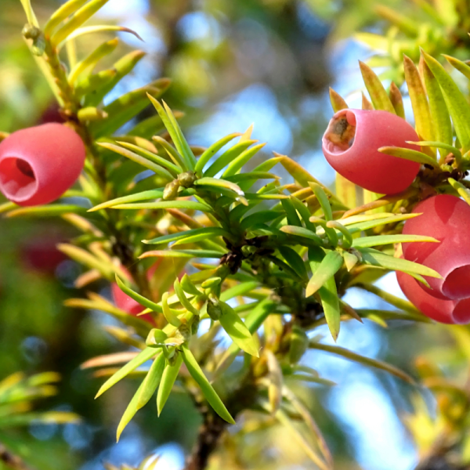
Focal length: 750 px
Could you tell me the width of the glossy pink fruit at <363, 146>?
Answer: 1.0cm.
What's the z-distance of the brown stem at <99, 169> from the camera?
Answer: 9.8cm.
How much is the width of the brown stem at <99, 169>?
Answer: 0.2cm.
